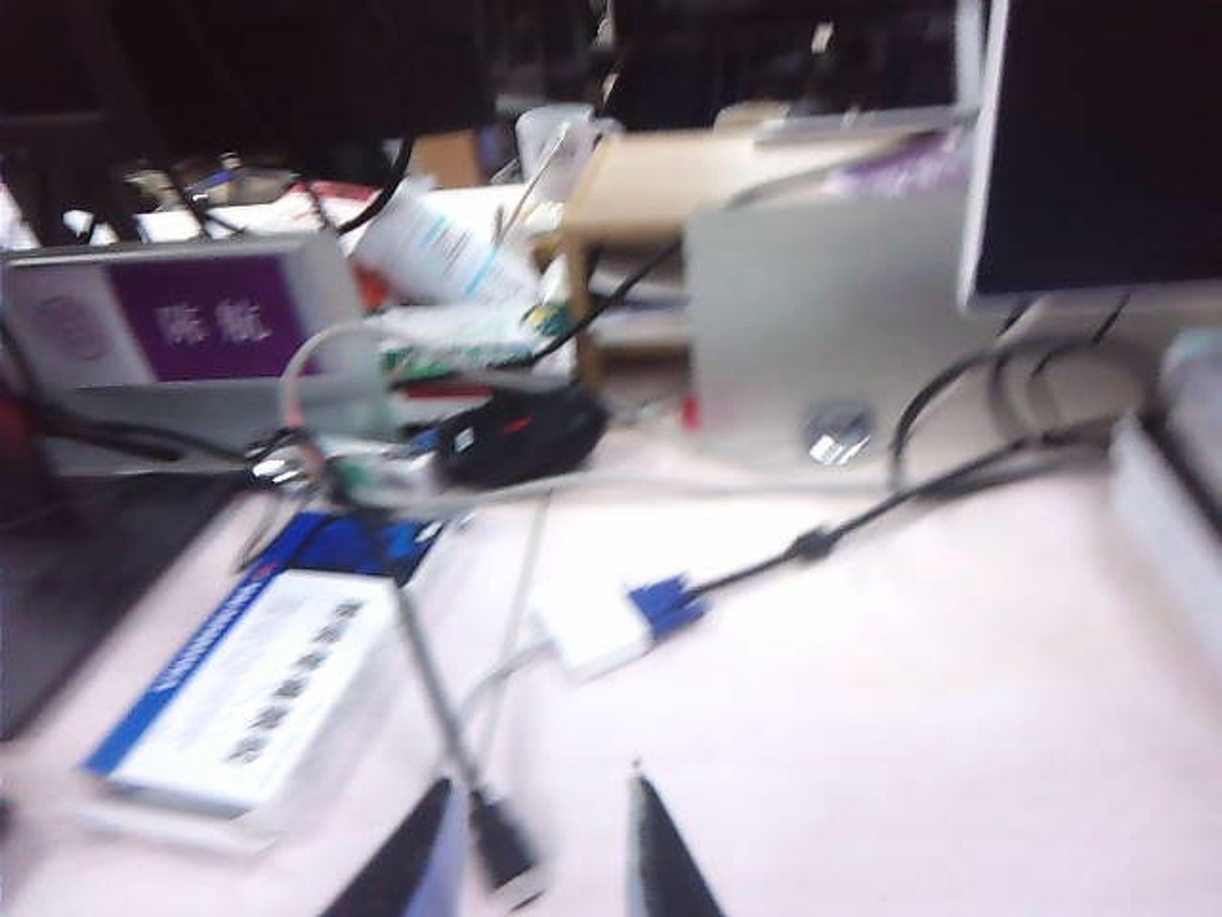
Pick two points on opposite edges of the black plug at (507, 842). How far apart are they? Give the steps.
Physical span ~ 1.9 cm
Endpoints: (479, 857), (524, 835)
Span in the image = sqrt((524 - 479)**2 + (857 - 835)**2) = 50 px
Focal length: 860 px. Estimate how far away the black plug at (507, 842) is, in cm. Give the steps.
Distance from the camera = focal length * physical span / span in the image = 860 * 1.9 / 50 = 32.7 cm
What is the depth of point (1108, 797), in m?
0.341
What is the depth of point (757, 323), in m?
0.522
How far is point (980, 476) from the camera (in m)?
0.520
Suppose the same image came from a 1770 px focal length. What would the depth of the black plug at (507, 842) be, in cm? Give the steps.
Distance from the camera = focal length * physical span / span in the image = 1770 * 1.9 / 50 = 67.3 cm
